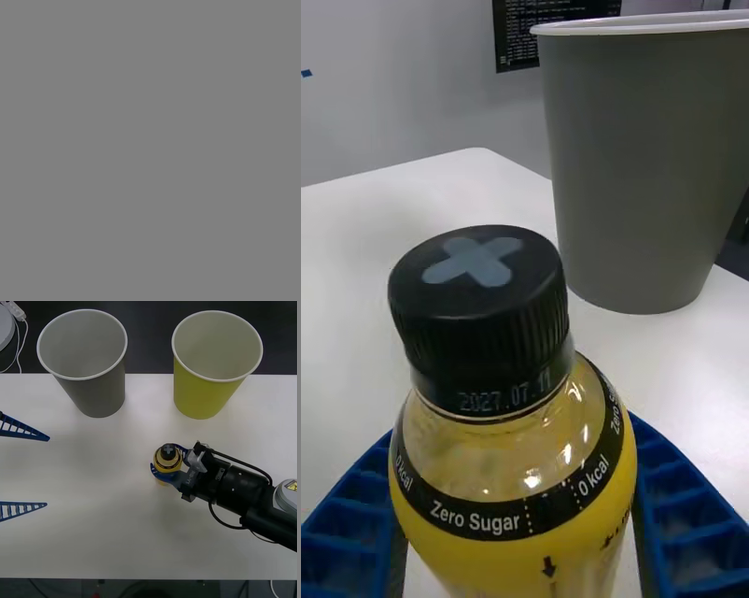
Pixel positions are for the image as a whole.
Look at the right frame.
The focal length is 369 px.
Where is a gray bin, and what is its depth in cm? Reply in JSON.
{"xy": [645, 168], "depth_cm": 26.0}
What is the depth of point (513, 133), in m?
1.769
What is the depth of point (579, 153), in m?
0.282
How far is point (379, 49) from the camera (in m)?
1.306
